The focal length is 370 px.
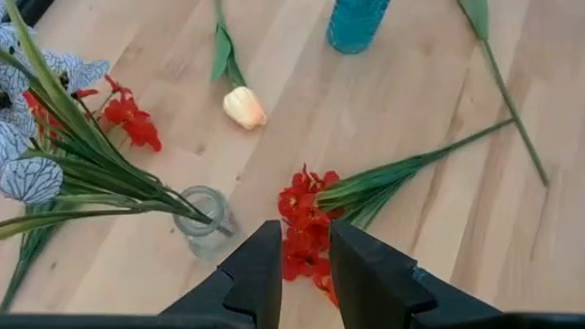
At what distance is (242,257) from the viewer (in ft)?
0.257

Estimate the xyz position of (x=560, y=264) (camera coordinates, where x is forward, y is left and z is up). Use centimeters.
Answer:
(38.9, -27.3, -10.2)

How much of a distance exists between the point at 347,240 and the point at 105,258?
0.331m

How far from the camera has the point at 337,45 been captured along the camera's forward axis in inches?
17.29

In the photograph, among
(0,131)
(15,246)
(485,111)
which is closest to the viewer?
(0,131)

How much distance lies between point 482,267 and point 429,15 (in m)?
0.305

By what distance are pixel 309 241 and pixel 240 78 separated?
0.659 feet

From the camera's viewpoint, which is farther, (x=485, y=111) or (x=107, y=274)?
(x=485, y=111)

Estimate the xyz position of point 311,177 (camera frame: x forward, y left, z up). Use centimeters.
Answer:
(38.4, -1.9, -1.4)

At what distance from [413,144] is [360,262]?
359mm

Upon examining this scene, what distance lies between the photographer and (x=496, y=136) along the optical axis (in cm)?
42.9

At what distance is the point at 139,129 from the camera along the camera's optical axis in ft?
1.181

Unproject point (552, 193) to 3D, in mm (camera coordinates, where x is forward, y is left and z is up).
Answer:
(413, -280, -32)

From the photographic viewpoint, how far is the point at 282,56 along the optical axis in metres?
0.436

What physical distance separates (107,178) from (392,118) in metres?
0.326

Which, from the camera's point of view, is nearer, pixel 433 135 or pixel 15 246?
pixel 15 246

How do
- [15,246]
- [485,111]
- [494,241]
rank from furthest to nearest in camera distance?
[485,111] > [494,241] > [15,246]

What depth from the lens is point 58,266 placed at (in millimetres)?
340

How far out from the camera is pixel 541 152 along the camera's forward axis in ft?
1.405

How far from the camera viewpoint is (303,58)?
1.436 feet

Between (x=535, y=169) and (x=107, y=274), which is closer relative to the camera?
(x=107, y=274)

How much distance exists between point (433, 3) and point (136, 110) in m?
0.382

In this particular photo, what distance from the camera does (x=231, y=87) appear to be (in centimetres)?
41.7
